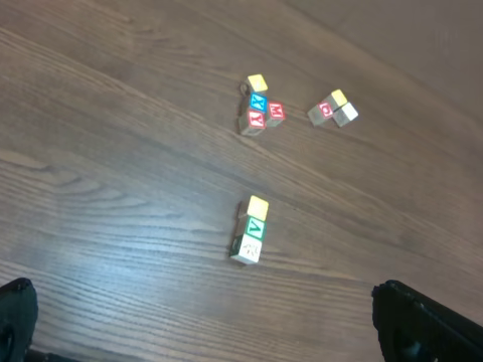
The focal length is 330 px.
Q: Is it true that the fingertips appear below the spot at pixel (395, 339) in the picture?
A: No.
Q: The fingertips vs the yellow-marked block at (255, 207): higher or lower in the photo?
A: In the photo, the fingertips appear lower than the yellow-marked block at (255, 207).
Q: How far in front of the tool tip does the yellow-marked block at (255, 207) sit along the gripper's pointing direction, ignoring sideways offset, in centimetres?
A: 33.3 centimetres.
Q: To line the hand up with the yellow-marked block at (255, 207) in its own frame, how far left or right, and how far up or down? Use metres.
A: It's 0.073 metres right and 0.166 metres down in the gripper's frame.
